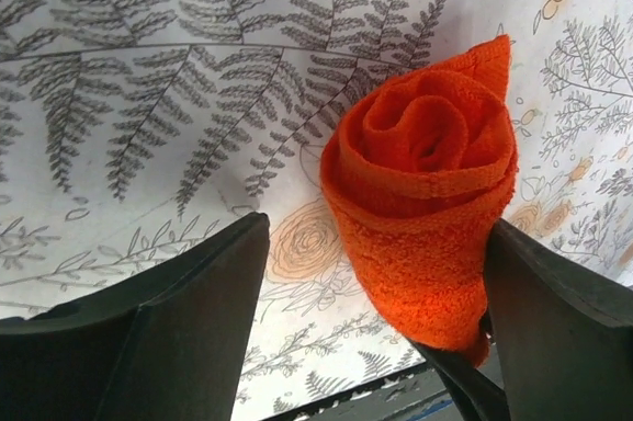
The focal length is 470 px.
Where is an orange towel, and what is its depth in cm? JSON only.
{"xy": [418, 162], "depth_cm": 13.0}
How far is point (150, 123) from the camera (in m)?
0.116
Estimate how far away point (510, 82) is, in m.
0.195
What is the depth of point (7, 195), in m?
0.106
